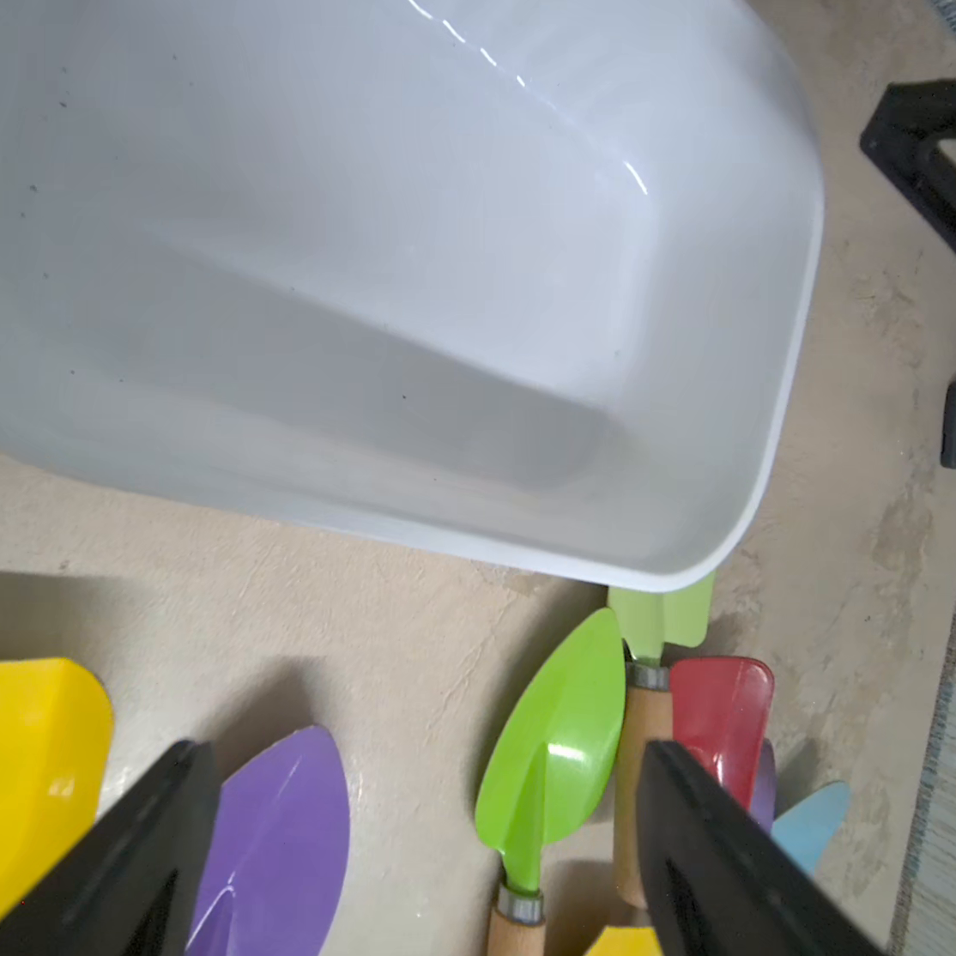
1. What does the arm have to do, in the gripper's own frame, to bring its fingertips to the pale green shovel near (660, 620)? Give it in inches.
Go 4.3 inches right, 4.1 inches down and 5.7 inches forward.
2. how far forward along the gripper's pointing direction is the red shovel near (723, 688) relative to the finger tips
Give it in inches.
5.3 inches in the pointing direction.
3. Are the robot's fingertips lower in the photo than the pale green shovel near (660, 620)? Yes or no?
Yes.
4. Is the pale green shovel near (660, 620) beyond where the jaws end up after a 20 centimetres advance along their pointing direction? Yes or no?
No
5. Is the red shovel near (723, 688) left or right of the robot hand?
Right, no doubt.
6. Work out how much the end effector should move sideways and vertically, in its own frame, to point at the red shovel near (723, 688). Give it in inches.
To line the gripper up with the red shovel near (723, 688) in its own frame, it should move 5.6 inches right and 5.4 inches down.
